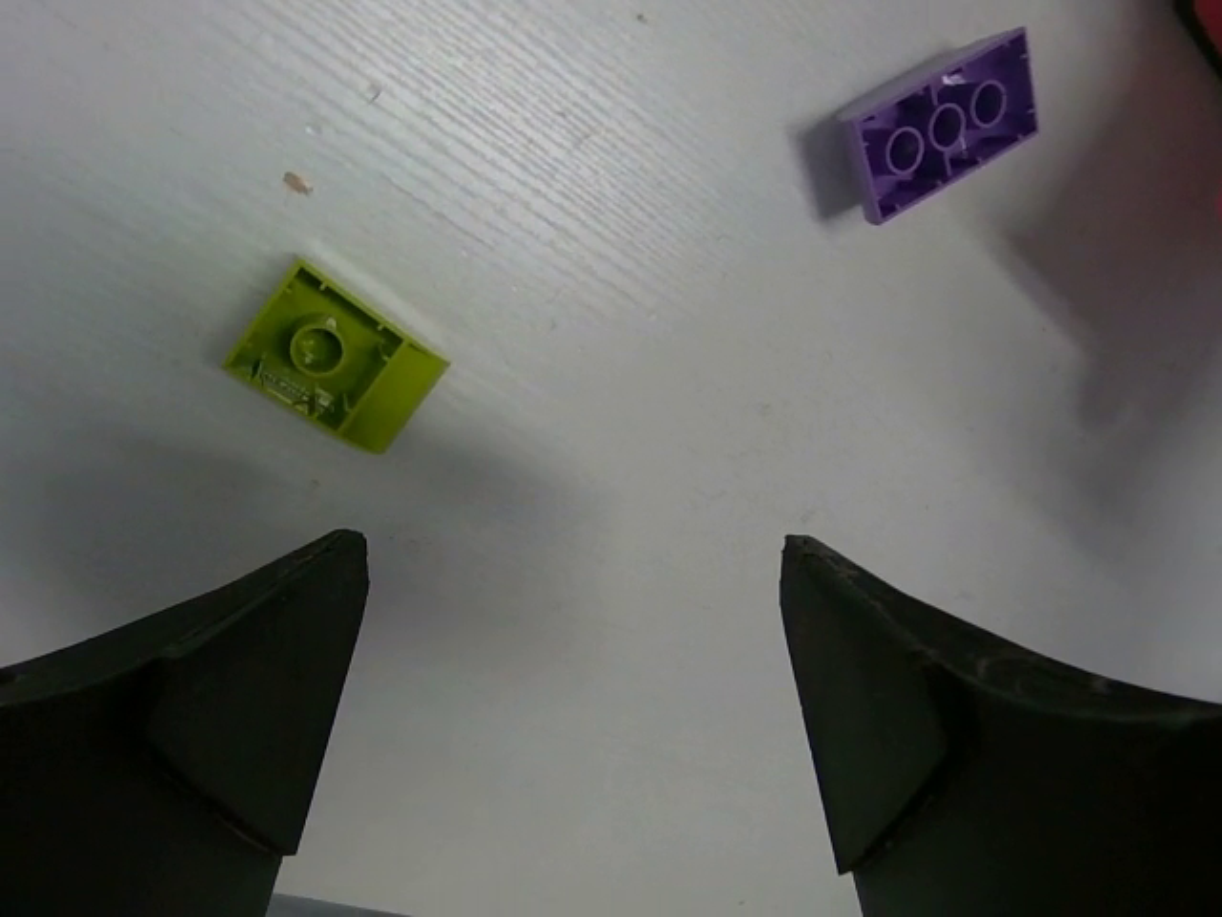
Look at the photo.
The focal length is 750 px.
In a list sorted by decreasing x-coordinate, would an object exactly at the image centre come after or before the purple lego seen at column 927, row 128? Return JSON. Answer: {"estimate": "after"}
If this photo were printed on clear film and viewed from the back, would the square lime brick seen at column 316, row 352 be on the right or left of the purple lego seen at column 927, row 128? Return JSON. Answer: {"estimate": "right"}
Should a person facing the camera turn left to look at the square lime brick seen at column 316, row 352? Return JSON. Answer: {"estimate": "no"}
